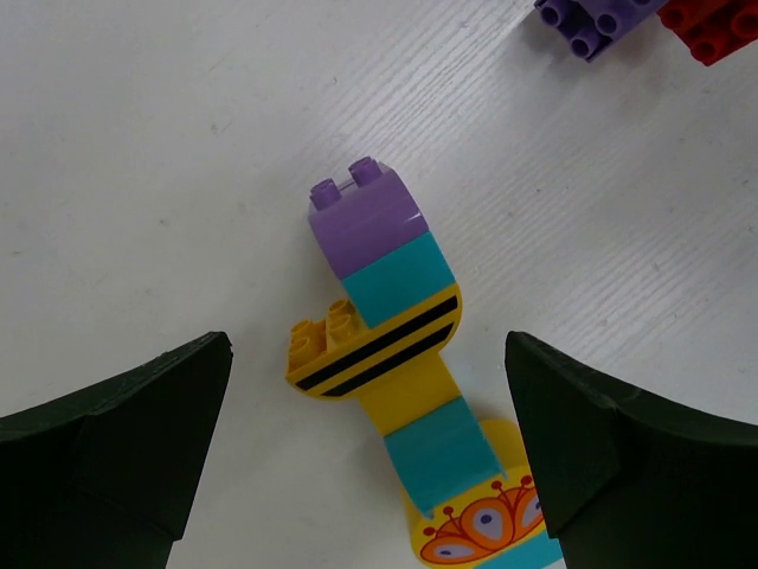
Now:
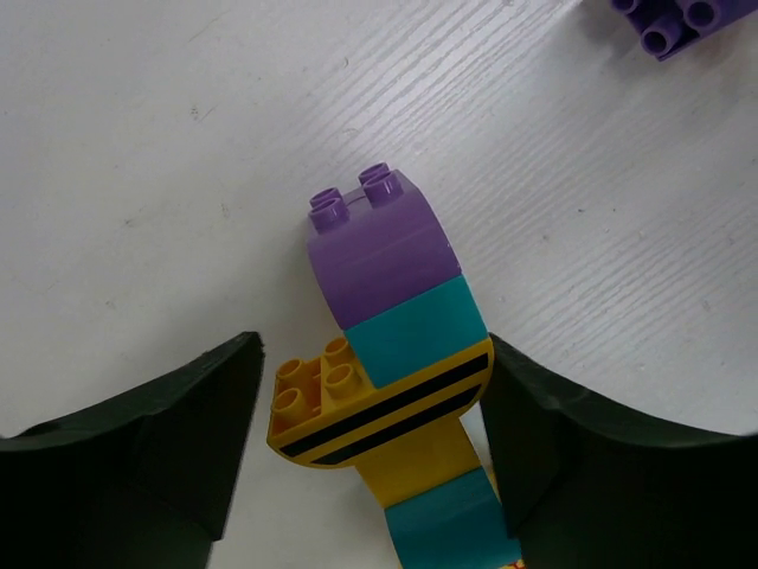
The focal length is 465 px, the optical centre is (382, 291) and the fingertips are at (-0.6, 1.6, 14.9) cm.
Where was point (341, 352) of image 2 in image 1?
[341, 309]
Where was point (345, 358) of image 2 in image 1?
[344, 312]
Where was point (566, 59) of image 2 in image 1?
[514, 67]
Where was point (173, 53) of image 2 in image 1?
[196, 82]
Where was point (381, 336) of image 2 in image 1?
[370, 284]
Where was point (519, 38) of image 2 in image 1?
[474, 52]
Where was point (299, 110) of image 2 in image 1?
[298, 122]
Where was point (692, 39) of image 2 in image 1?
[608, 43]
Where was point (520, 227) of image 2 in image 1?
[488, 206]
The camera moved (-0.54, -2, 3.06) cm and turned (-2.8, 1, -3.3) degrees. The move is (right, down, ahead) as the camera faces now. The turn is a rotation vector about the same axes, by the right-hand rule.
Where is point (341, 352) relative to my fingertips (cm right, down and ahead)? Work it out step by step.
In image 1: (341, 309)
Lens distortion: small
Corrected for the turn = (341, 309) rotated by (2.8, -1, 3.3) degrees = (333, 284)
Disparity in y = 284 - 352 = -68 px
Pixels from centre = 284 - 291 = -7 px
Depth = (focal length * move down - pixels from centre * move ahead) / disparity = (465 * (-2) - (-7) * 3.06) / (-68) = (-930 - (-21.42)) / (-68) = -908.58 / (-68) = 13.4 cm
Right of the camera = (x - centre x) * depth / focal length = (341 - 382) * 13.4 / 465 = -1.2 cm
Down from the camera = (y - centre y) * depth / focal length = (352 - 291) * 13.4 / 465 = 1.8 cm
Offset = (right, down, depth) - fingertips = (-1.2, 1.8, 13.4) - (-0.6, 1.6, 14.9) = (-0.6, 0.2, -1.5) cm
Is that point where the fingertips would close? maybe
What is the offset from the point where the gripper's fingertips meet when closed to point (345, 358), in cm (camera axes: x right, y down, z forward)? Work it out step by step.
In image 1: (344, 312)
Lens distortion: small
Corrected for the turn = (344, 312) rotated by (2.8, -1, 3.3) degrees = (335, 287)
Disparity in y = 287 - 358 = -71 px
Pixels from centre = 287 - 291 = -4 px
Depth = (focal length * move down - pixels from centre * move ahead) / disparity = (465 * (-2) - (-4) * 3.06) / (-71) = (-930 - (-12.24)) / (-71) = -917.76 / (-71) = 12.9 cm
Right of the camera = (x - centre x) * depth / focal length = (345 - 382) * 12.9 / 465 = -1.0 cm
Down from the camera = (y - centre y) * depth / focal length = (358 - 291) * 12.9 / 465 = 1.9 cm
Offset = (right, down, depth) - fingertips = (-1.0, 1.9, 12.9) - (-0.6, 1.6, 14.9) = (-0.4, 0.3, -2.0) cm
Is that point where the fingertips would close? maybe
